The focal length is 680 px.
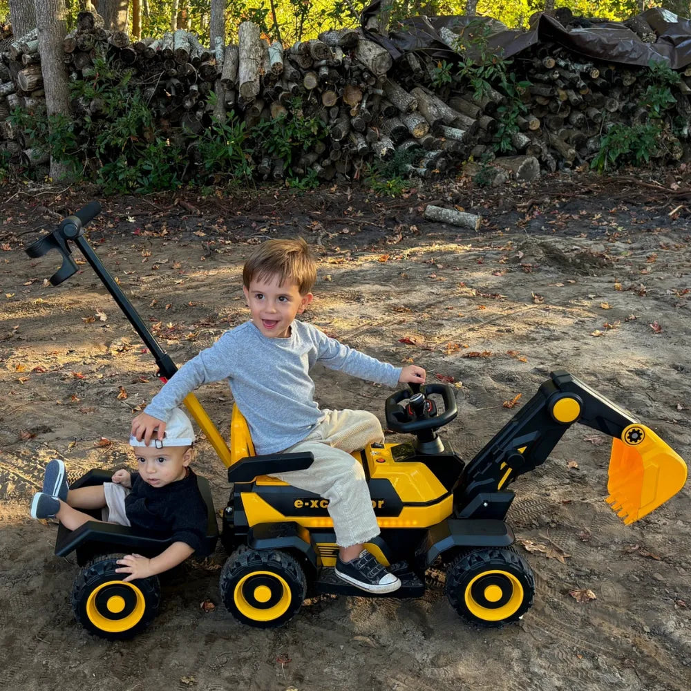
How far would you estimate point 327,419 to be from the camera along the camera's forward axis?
297 cm

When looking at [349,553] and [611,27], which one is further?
[611,27]

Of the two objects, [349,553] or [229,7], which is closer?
[349,553]

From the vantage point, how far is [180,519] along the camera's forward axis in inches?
112

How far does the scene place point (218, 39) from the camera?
33.5 feet

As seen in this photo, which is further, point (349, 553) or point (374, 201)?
point (374, 201)

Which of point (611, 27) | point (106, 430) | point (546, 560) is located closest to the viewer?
point (546, 560)

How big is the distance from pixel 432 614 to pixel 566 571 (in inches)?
28.2

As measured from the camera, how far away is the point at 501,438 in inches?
112

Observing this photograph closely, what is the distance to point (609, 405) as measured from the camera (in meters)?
2.70

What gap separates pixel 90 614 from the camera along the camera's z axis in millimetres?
2701

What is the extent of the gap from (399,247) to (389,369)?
526 cm

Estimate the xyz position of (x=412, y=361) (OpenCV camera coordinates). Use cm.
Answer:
(51, 12, 522)

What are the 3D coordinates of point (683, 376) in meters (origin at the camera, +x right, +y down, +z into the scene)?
(2.46, 0.23, 4.96)

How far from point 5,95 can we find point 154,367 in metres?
7.89

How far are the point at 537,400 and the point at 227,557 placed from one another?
163 cm

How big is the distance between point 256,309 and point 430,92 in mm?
9146

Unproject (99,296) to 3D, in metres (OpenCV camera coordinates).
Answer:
(-2.37, -0.48, 6.55)

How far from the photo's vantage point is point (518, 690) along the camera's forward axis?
8.29ft

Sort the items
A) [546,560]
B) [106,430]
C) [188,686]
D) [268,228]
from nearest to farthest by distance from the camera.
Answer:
1. [188,686]
2. [546,560]
3. [106,430]
4. [268,228]

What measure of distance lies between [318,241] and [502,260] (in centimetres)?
223

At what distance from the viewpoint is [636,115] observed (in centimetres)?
1134

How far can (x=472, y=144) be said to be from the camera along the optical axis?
10820mm
